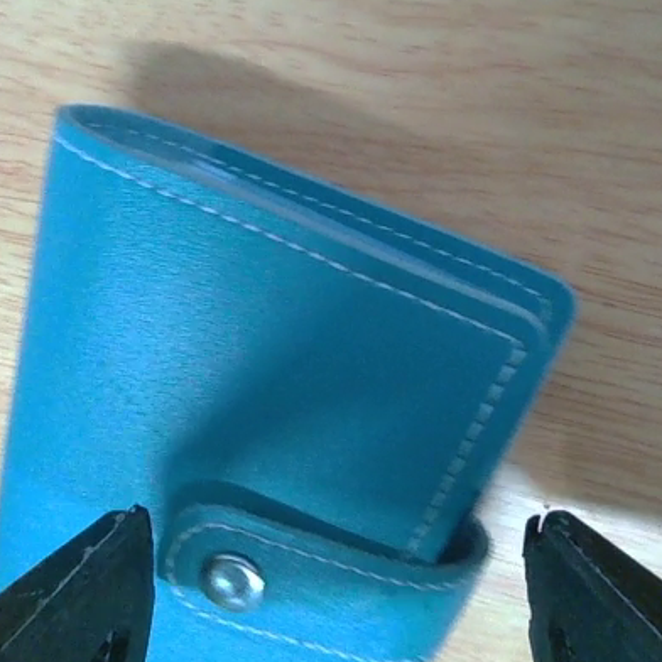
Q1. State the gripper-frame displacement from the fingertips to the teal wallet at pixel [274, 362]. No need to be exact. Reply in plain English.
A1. The fingertips need to go 1cm to the left, 3cm up and 0cm forward.

